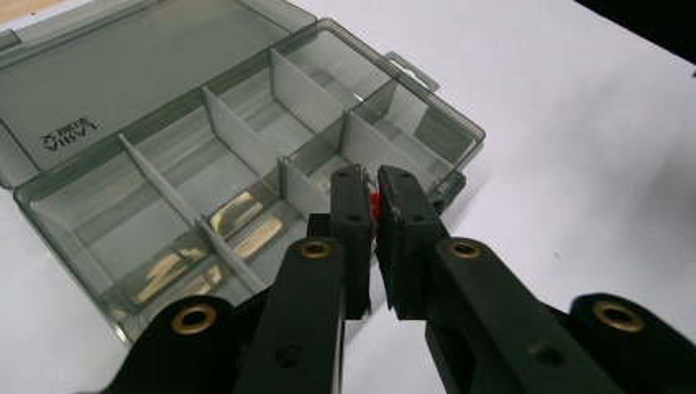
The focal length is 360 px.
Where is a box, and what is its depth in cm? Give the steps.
Position in the image: (189, 110)
Opposite edges: (23, 212), (403, 73)
Apparent size = sqrt((403 - 23)^2 + (212 - 73)^2) = 405 px
Actual size: about 20.4 cm
Distance = focal length * actual size / apparent size = 360 * 20.4 / 405 = 18.1 cm
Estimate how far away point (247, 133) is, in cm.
18.6
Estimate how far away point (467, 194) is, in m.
0.23
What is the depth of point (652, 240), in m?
0.24
